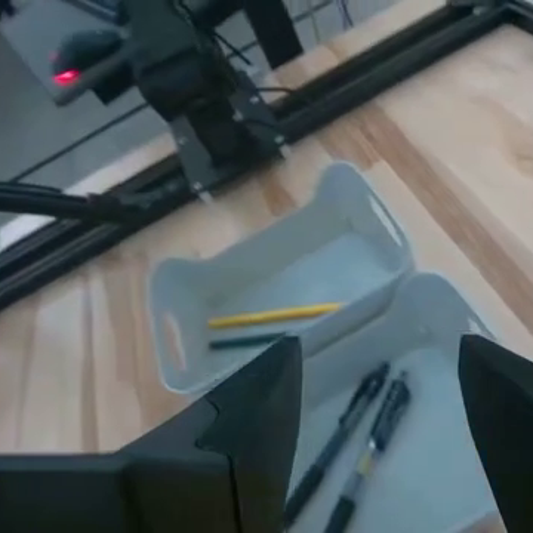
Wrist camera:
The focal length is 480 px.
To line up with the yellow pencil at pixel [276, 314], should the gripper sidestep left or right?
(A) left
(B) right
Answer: A
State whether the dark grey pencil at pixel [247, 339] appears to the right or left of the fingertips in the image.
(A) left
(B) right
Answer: A
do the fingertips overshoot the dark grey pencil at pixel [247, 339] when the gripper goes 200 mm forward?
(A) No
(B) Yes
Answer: A
